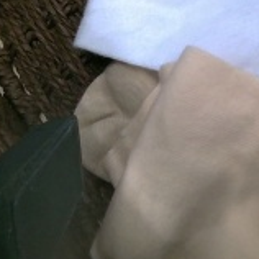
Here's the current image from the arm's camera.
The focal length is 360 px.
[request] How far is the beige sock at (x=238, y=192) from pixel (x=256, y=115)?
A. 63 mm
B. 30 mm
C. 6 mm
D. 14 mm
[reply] B. 30 mm
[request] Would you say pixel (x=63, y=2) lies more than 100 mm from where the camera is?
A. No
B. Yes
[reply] B. Yes
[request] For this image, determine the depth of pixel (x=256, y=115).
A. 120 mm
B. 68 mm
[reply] A. 120 mm
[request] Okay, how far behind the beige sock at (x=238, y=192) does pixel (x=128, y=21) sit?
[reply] 24 mm
